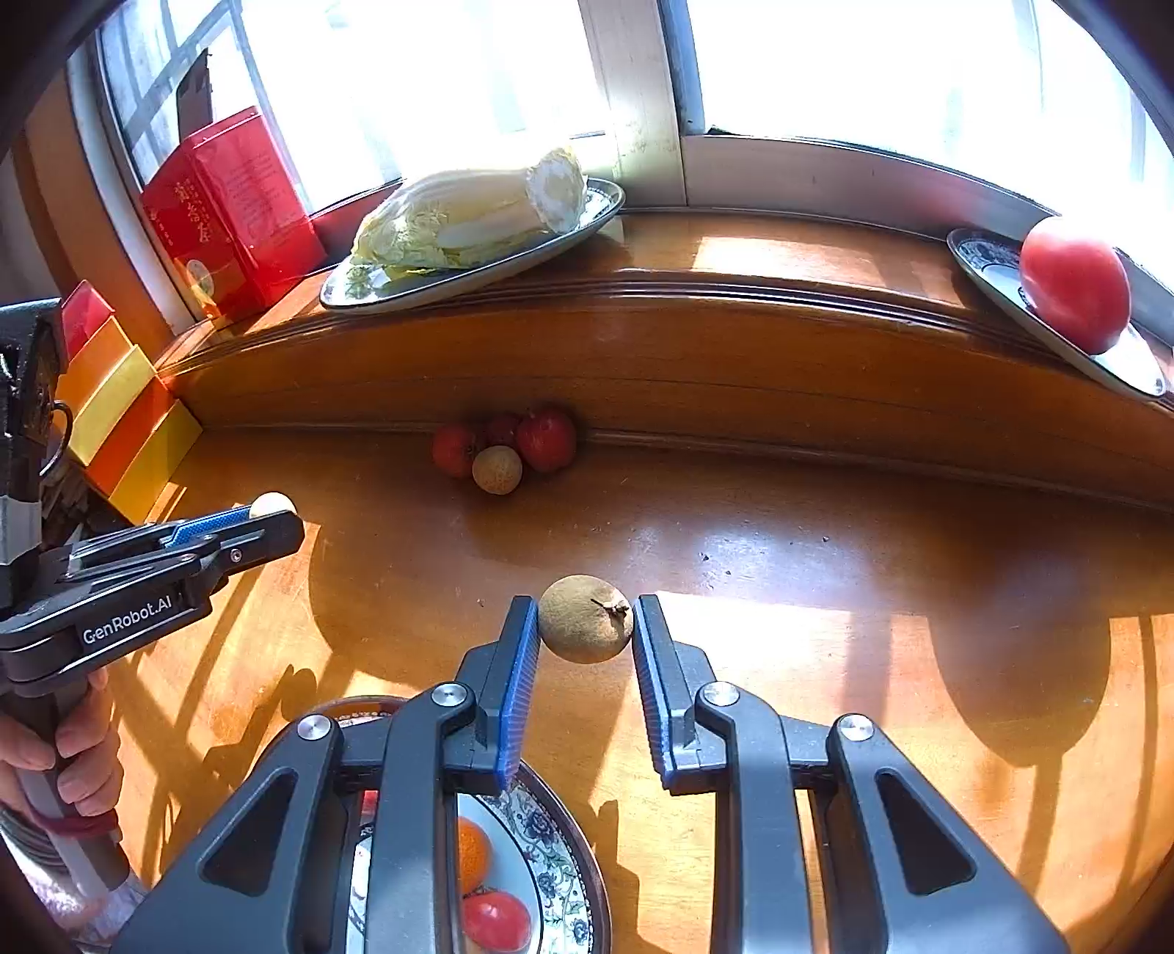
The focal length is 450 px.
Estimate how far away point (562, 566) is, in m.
0.209
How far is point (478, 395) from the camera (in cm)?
25.3
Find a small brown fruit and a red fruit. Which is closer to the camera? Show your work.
Small brown fruit: at (585, 617), depth ≈ 11.1 cm
Red fruit: at (548, 432), depth ≈ 22.8 cm
Depths: 11.1 < 22.8
Answer: small brown fruit
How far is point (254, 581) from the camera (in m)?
0.238
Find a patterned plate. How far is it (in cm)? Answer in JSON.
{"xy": [544, 862], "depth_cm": 12.1}
